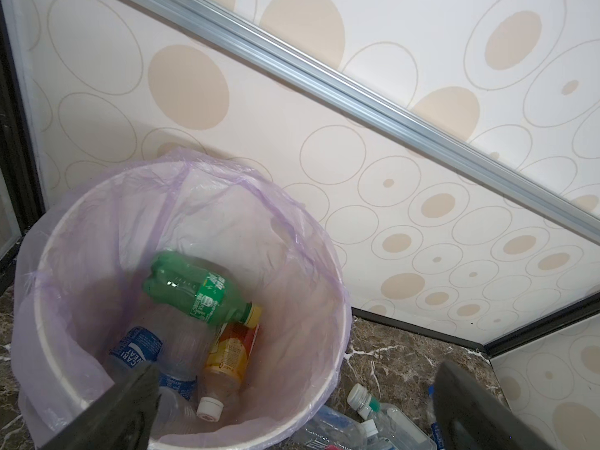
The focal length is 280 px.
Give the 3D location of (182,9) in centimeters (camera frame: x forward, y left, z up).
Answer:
(28.8, 12.4, 21.4)

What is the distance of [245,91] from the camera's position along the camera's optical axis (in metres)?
0.370

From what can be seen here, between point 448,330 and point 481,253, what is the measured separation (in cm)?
33.2

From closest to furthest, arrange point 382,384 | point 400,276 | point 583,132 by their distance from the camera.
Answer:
point 583,132 < point 382,384 < point 400,276

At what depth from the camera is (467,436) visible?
0.080 metres

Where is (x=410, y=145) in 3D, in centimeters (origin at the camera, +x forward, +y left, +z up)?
(39.0, -15.5, 10.5)

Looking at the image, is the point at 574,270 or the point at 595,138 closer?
the point at 595,138

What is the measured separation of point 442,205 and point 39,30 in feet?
2.053

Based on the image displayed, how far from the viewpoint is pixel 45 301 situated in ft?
0.578

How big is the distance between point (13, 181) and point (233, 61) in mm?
393

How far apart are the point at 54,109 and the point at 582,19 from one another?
66.9cm

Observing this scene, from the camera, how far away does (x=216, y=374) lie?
0.371 meters

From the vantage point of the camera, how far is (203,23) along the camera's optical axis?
0.970 feet

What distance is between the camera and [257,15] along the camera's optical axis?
0.310 metres

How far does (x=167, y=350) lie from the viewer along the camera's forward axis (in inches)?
16.15

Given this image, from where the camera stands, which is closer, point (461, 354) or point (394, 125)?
point (394, 125)

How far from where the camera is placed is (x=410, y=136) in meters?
0.380

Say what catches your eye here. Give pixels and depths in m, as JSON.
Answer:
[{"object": "orange-labelled bottle", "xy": [231, 350], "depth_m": 0.390}]
